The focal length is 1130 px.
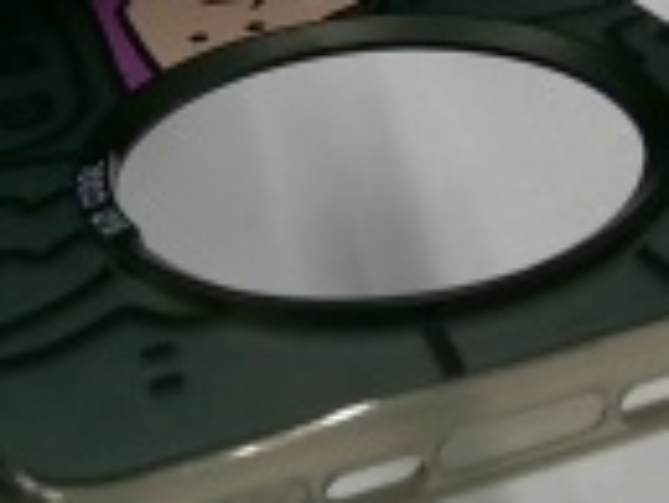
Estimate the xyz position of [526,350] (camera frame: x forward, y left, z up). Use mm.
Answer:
(83, -14, -7)

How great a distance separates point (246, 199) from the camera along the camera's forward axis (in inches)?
10.37

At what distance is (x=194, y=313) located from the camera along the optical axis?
9.0 cm

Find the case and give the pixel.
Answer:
[422,277]

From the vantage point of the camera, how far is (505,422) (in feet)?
0.274

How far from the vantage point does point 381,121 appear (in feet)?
0.899

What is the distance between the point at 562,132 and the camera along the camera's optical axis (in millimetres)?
263

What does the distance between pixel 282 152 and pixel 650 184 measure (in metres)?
0.177

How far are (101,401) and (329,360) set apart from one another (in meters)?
0.017

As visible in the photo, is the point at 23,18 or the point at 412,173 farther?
the point at 412,173

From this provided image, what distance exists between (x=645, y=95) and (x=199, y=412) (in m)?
0.061

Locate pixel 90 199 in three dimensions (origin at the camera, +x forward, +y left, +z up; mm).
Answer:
(106, 23, 5)

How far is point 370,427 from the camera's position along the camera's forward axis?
0.264 feet

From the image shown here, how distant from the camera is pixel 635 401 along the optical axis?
86mm

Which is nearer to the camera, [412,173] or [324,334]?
[324,334]

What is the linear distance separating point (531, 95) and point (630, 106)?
0.161 m

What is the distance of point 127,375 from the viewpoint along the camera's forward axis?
84 mm

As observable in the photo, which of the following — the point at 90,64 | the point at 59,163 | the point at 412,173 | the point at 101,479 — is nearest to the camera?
the point at 101,479
